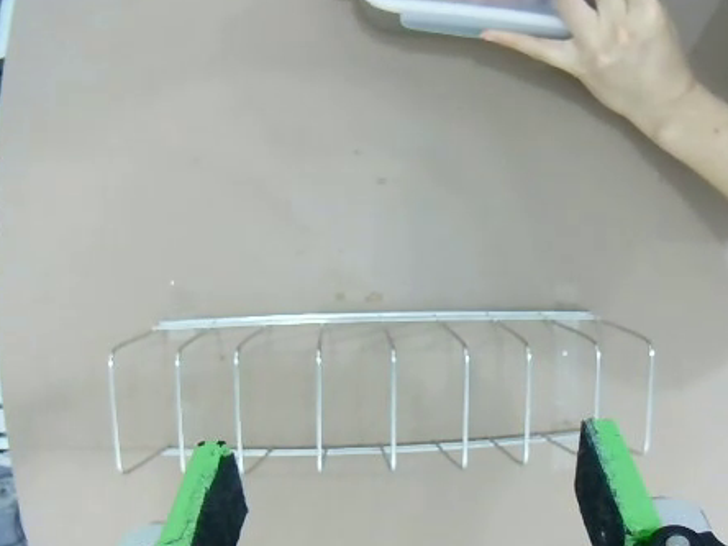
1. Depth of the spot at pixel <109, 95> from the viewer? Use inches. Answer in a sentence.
The z-distance from the camera to the spot at pixel <109, 95> is 15.4 in.
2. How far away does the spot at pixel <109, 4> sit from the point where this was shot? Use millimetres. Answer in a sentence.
The spot at pixel <109, 4> is at a depth of 393 mm.
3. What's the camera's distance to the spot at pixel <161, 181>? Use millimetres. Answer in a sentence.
From where the picture was taken, the spot at pixel <161, 181> is about 392 mm away.
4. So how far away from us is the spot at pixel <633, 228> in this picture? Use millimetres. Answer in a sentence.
In this image, the depth of the spot at pixel <633, 228> is roughly 401 mm.
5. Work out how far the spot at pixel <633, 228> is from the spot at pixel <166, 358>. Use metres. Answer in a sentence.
distance from the spot at pixel <633, 228> to the spot at pixel <166, 358> is roughly 0.341 m
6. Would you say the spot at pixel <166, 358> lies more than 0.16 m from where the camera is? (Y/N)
Y
